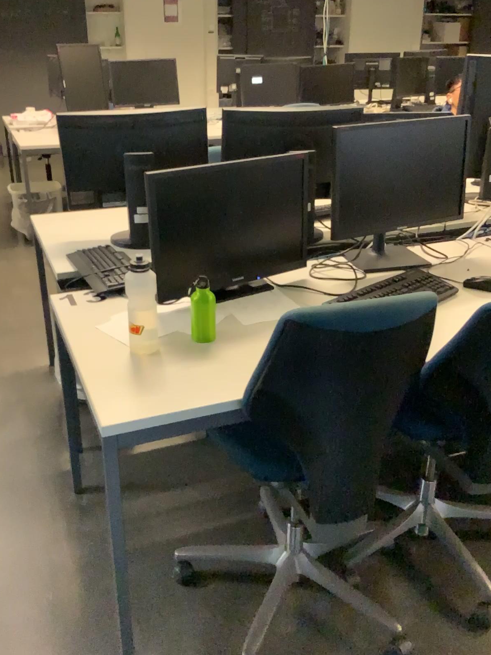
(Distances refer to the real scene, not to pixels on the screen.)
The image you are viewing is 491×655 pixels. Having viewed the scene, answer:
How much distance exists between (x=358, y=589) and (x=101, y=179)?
1.65 m

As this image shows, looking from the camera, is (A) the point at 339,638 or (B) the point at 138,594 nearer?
(A) the point at 339,638

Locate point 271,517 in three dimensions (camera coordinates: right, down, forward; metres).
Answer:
(0.08, 0.56, 1.97)

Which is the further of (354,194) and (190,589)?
(354,194)

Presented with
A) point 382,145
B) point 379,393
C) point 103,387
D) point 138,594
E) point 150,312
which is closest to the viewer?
point 379,393

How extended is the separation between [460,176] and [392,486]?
3.66ft

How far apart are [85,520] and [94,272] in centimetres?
81

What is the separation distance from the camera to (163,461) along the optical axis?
8.01 feet

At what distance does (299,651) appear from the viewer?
174cm

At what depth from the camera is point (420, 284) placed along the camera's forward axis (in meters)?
2.15

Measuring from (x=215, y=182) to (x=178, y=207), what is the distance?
14 centimetres

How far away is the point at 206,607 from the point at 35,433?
1.11 metres

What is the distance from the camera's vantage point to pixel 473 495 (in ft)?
6.34

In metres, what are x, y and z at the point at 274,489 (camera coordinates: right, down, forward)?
(0.09, 0.50, 2.07)

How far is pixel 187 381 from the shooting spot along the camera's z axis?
1.55m

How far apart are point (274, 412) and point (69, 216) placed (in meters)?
1.69

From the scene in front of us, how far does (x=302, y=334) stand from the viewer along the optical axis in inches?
50.8

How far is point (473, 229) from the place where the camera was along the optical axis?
8.56 ft

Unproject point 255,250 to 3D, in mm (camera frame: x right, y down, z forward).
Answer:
(32, -240, 2056)

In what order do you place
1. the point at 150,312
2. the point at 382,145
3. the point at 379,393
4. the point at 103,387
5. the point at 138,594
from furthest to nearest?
the point at 382,145, the point at 138,594, the point at 150,312, the point at 103,387, the point at 379,393

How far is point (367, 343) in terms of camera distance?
131 centimetres

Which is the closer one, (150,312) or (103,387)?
(103,387)

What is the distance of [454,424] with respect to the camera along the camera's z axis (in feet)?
5.74
